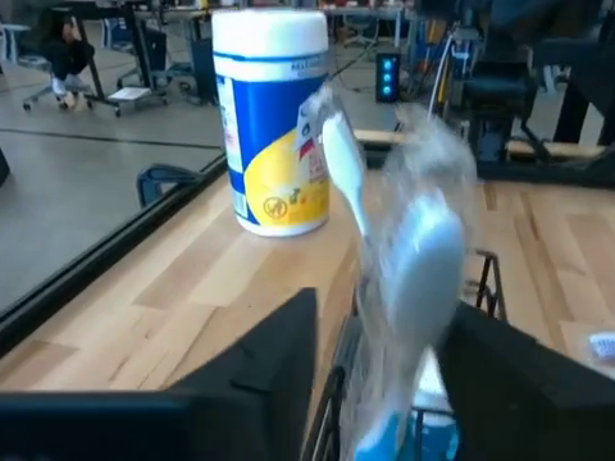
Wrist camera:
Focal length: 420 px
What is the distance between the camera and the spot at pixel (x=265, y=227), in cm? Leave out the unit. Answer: 41.4
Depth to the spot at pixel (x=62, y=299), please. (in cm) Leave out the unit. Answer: 34.7
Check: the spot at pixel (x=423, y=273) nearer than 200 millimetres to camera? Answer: yes
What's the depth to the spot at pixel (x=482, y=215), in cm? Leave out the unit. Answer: 46.3
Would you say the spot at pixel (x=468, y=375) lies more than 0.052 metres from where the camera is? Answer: yes
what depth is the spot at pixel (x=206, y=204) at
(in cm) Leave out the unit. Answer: 50.3
